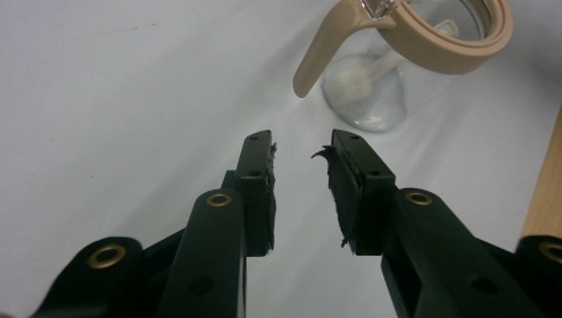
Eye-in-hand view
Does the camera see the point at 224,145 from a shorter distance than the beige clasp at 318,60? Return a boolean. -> False
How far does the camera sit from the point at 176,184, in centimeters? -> 17.7 cm.
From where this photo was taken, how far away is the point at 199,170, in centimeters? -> 18.4 cm.
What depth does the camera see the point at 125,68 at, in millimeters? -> 197 mm.
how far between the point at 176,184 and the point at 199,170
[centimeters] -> 1.6 cm.
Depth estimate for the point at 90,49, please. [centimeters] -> 19.6 cm.
